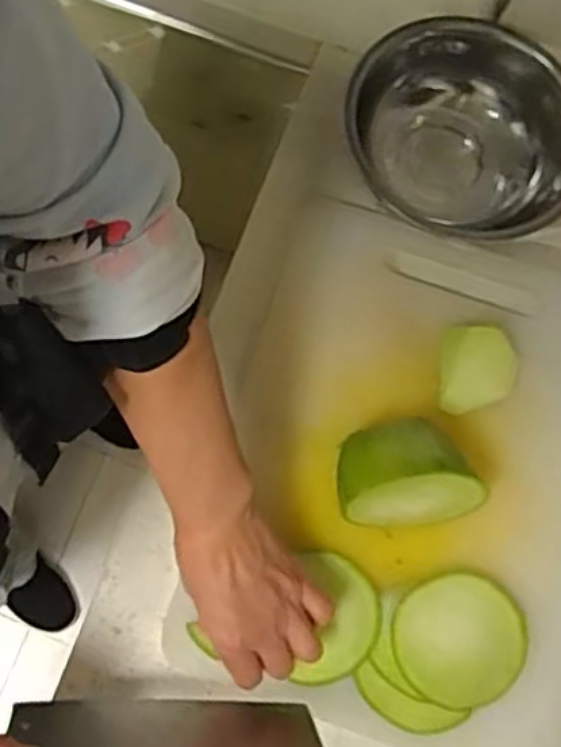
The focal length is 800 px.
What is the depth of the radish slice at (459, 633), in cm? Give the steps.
Edges: (458, 571), (458, 711)
Physical span ≈ 9.4 cm
Apparent span = 711 − 571 = 140 px
Distance = focal length × physical span / apparent span = 800 × 9.4 / 140 = 53.7 cm
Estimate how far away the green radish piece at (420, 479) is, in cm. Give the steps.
Edges: (336, 484), (485, 484)
Physical span ≈ 10.0 cm
Apparent span = 485 − 336 = 149 px
Distance = focal length × physical span / apparent span = 800 × 10.0 / 149 = 53.7 cm
